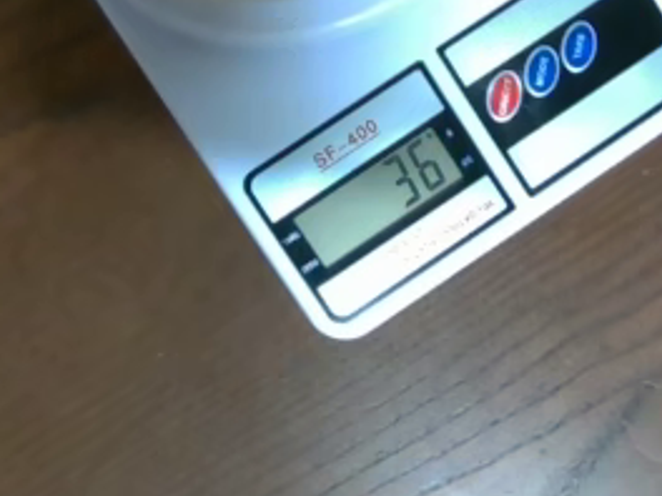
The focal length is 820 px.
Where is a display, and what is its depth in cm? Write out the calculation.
Pixel: (415, 174)
Endpoints: (309, 244), (447, 153)
Apparent size = sqrt((447 - 309)^2 + (244 - 153)^2) = 165 px
True size: about 5.1 cm
Depth = focal length * true size / apparent size = 820 * 5.1 / 165 = 25.3 cm
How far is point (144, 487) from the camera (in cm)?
26.4
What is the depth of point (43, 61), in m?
0.27
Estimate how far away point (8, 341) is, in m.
0.27
